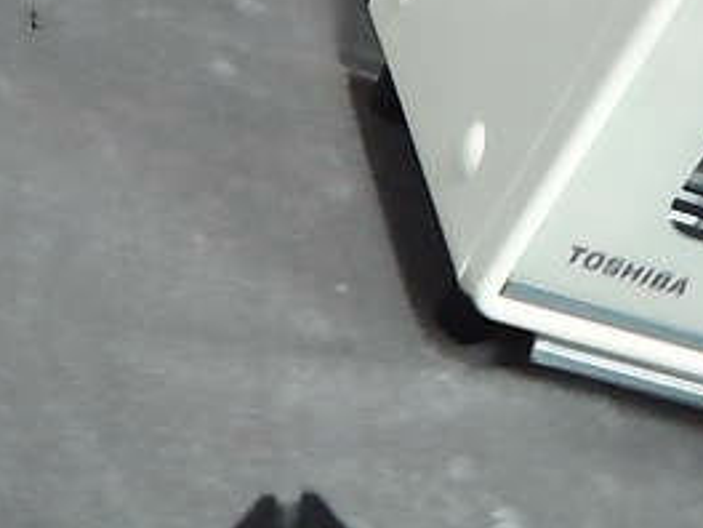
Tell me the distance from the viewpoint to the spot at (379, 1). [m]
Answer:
0.500 metres
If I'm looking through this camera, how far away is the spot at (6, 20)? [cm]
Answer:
43.8 centimetres
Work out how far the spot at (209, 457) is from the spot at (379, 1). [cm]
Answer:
25.6 centimetres
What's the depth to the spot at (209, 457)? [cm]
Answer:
30.5 centimetres
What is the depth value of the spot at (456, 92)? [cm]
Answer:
40.3 centimetres
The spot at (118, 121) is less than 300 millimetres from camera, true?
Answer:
No
